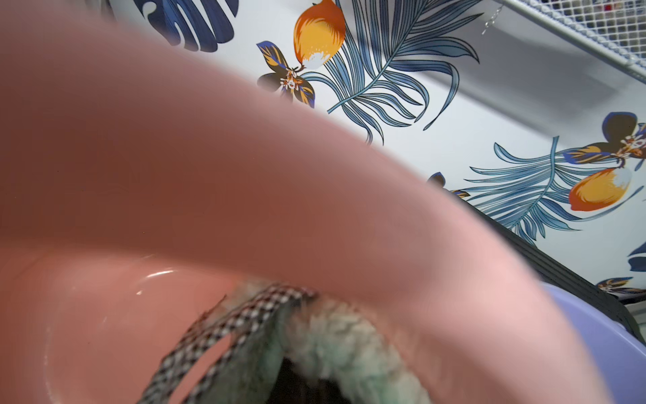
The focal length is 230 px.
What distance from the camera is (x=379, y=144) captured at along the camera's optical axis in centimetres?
42.8

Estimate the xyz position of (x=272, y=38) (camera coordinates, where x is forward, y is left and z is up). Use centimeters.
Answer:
(36.5, 6.8, 24.1)

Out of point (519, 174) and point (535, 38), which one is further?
point (519, 174)

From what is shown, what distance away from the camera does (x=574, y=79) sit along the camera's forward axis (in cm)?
28.6

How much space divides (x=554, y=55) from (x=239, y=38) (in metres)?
0.444

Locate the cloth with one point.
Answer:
(335, 342)

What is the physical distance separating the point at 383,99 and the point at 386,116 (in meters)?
0.029

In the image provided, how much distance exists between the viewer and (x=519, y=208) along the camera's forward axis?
0.425 m

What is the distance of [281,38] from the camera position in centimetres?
36.2

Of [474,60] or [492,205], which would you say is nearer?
[474,60]

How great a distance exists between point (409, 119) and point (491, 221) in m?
0.231

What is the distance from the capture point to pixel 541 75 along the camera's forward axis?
0.293 metres

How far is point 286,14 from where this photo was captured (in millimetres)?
338

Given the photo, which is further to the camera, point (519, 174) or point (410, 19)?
point (519, 174)

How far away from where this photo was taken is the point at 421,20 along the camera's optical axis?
0.295 meters

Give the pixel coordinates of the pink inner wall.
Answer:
(175,175)

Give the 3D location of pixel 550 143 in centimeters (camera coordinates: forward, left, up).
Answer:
(34.1, -35.7, 7.7)

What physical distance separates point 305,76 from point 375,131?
153mm

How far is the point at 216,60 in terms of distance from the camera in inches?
16.20
